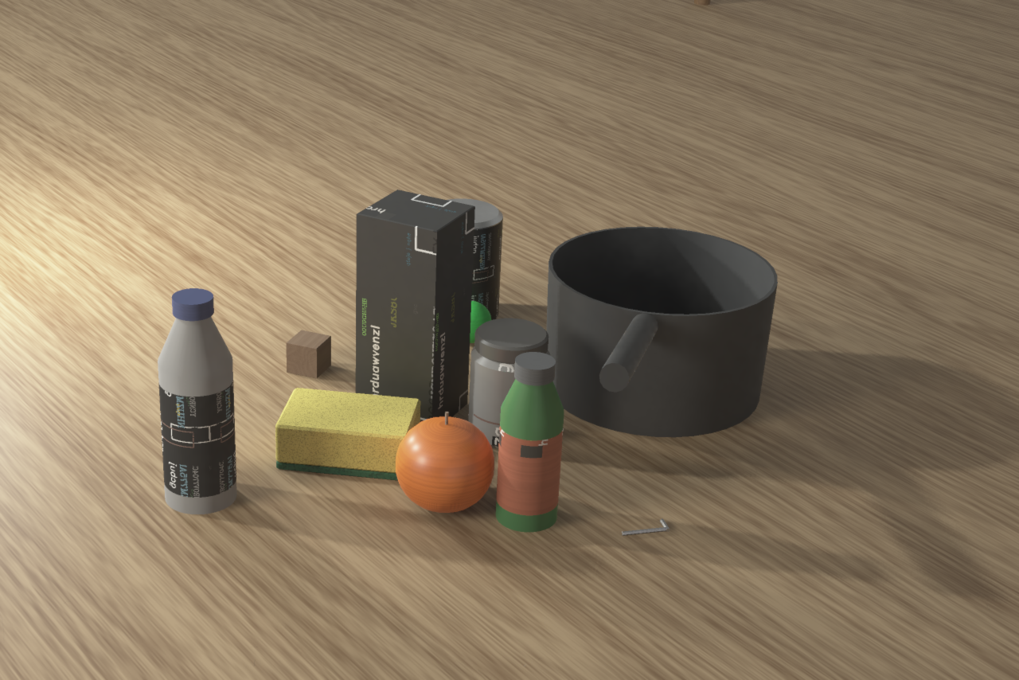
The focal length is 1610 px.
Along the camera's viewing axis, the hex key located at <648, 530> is 1.23m out.
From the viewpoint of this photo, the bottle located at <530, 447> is 1.19m away.
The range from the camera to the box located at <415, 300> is 1.31m.
